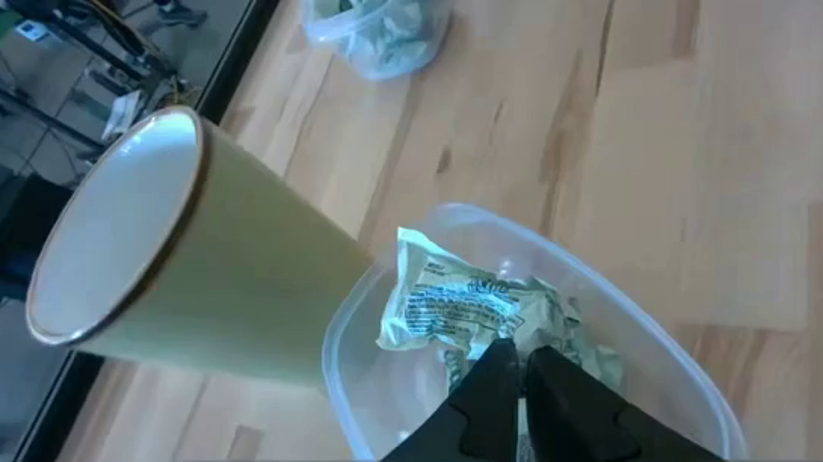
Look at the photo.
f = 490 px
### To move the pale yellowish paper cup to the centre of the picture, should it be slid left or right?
Right.

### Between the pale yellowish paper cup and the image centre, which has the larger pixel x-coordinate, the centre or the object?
The centre.

